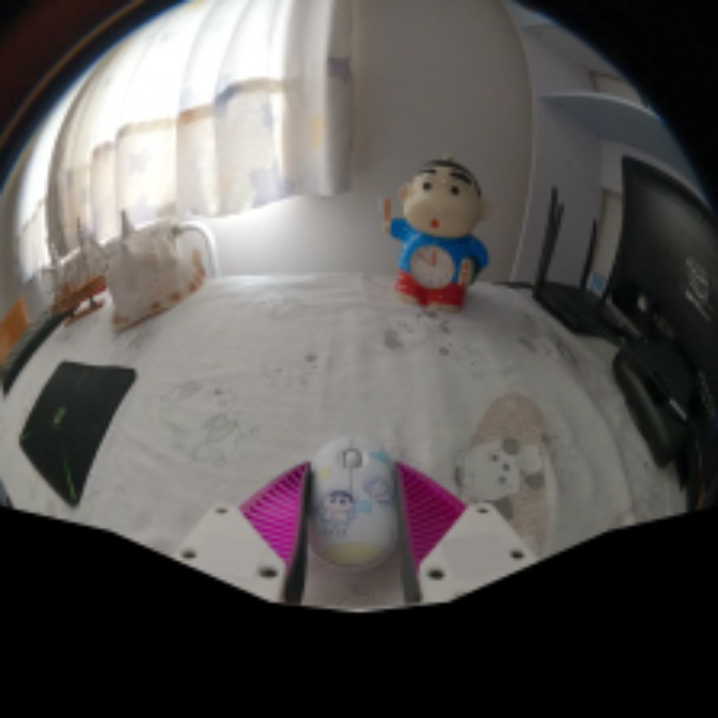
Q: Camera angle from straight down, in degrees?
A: 50
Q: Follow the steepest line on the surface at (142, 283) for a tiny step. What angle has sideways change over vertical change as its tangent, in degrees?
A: 3
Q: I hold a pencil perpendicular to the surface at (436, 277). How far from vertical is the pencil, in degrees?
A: 88
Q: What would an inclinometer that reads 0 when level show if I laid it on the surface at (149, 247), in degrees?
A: 50
